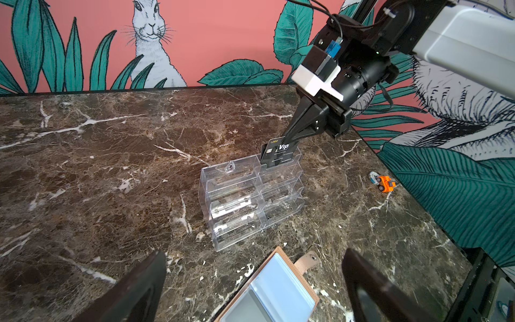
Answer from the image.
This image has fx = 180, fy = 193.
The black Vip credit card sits thirty-four centimetres from the camera.
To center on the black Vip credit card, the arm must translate right.
